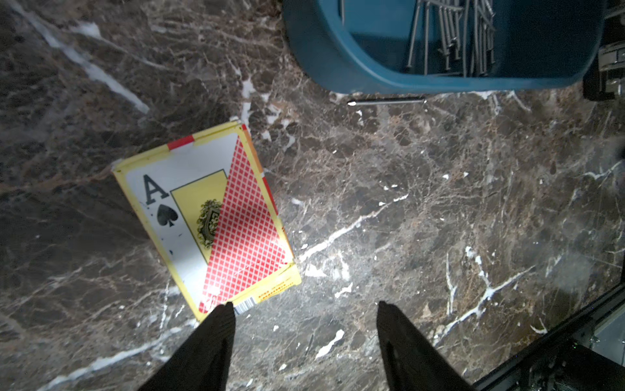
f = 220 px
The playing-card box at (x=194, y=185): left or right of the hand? Should be left.
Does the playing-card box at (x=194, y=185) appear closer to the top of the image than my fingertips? Yes.
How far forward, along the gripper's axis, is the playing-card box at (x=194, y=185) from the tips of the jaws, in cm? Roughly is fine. 4 cm ahead.
